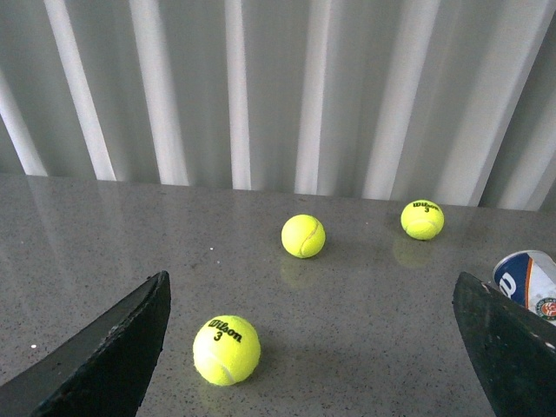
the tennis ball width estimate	2.6 inches
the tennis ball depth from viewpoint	12.9 inches
